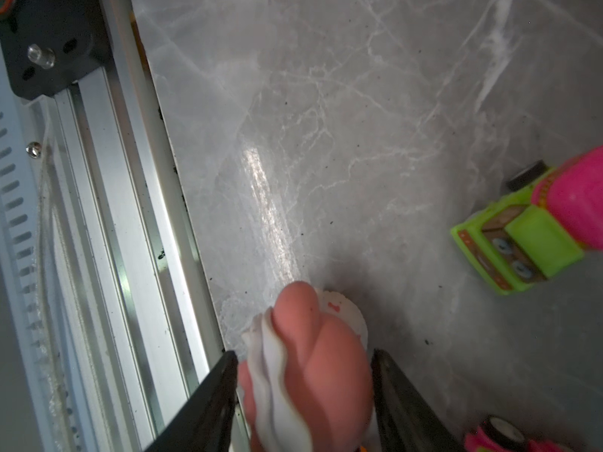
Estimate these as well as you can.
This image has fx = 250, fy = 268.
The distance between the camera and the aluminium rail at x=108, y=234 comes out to 156 mm.
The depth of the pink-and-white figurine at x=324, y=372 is 76 mm.
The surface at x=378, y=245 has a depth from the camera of 116 mm.
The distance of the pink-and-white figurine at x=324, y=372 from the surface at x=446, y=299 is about 67 mm.
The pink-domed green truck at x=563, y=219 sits 74 mm from the camera.
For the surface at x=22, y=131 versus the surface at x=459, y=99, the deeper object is the surface at x=22, y=131.
